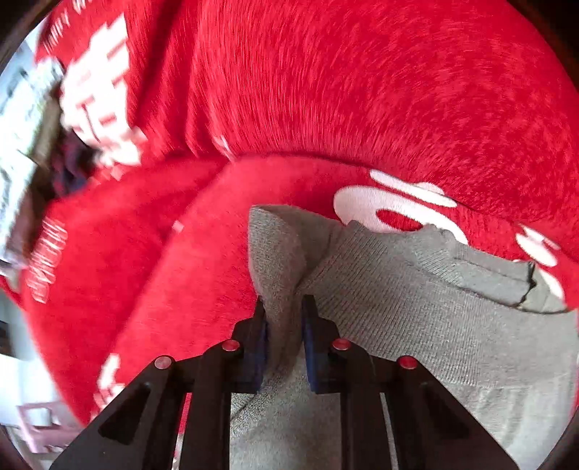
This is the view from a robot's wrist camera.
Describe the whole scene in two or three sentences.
A black two-fingered gripper reaches in from the bottom, with a raised fold of grey fabric between its fingers. The grey fabric lies on bright red cloth with white printed markings. The background at the left is blurry, with pale and dark items and what looks like a light-coloured frame.
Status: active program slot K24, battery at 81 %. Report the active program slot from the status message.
K24
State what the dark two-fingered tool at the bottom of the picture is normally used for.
Gripping and picking things up
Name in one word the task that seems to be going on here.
Grasping
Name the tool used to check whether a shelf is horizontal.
A spirit level
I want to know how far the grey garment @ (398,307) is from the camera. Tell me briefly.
The grey garment @ (398,307) lies at roughly 12.7cm from the camera.
